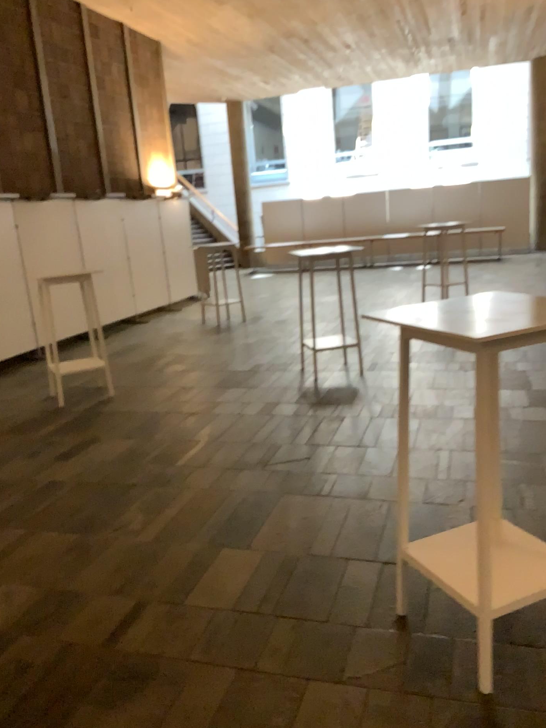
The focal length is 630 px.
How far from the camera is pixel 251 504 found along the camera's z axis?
11.3ft

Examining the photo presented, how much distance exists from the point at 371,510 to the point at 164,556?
42.5 inches

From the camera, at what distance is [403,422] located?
110 inches

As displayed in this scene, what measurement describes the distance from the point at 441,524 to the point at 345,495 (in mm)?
599

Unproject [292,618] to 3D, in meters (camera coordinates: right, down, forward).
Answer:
(0.08, 0.99, 2.46)

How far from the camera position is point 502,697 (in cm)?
202

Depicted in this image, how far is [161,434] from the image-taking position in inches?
183

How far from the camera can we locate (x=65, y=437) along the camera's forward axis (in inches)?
185

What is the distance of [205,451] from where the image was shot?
4272 mm

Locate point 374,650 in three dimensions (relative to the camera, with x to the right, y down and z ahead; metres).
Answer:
(0.36, 1.01, 2.24)

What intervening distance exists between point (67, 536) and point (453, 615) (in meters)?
1.96

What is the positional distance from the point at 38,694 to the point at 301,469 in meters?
2.02

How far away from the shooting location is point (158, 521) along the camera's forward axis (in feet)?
11.0

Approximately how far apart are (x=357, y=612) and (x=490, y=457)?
0.81 metres

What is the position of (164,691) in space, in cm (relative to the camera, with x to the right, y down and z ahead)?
(-37, 110, 213)

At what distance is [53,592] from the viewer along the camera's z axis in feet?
9.12

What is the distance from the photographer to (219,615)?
8.23 ft

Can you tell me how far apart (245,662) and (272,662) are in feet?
0.31
